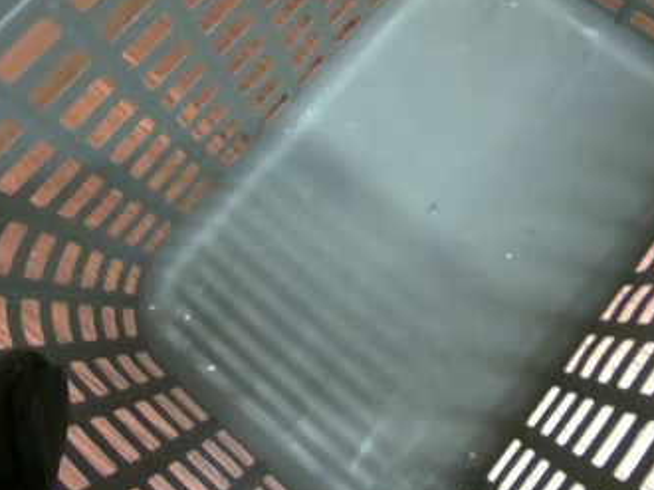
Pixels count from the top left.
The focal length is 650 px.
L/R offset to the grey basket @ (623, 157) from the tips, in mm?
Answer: 154 millimeters to the right, approximately.
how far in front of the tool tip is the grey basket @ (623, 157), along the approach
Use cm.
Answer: 27.3 centimeters forward.
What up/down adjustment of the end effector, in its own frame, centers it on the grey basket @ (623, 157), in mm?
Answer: You'd move 94 millimeters down.
